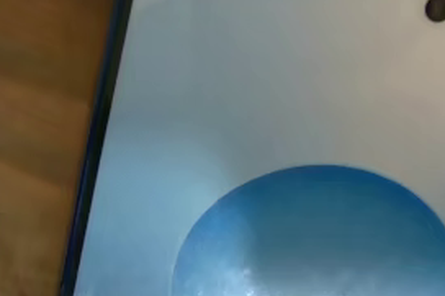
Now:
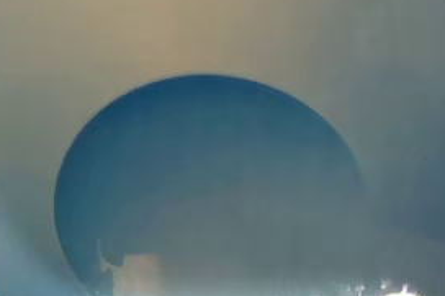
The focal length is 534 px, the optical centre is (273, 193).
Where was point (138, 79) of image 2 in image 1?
[295, 158]
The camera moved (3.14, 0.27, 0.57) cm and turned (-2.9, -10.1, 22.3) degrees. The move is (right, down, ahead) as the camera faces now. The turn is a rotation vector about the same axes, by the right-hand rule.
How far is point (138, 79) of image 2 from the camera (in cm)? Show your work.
In image 1: (295, 158)
Lens distortion: small
With the camera's turn undone = (295, 158) rotated by (2.9, 10.1, -22.3) degrees = (368, 106)
Disparity in x = 368 − 138 = 230 px
Pixels from centre = 368 − 273 = 95 px
Depth = (focal length × move right − pixels from centre × move ahead) / disparity = (534 × 3.14 − 95 × 0.57) / 230 = (1676.76 − 54.15) / 230 = 1622.61 / 230 = 7.1 cm
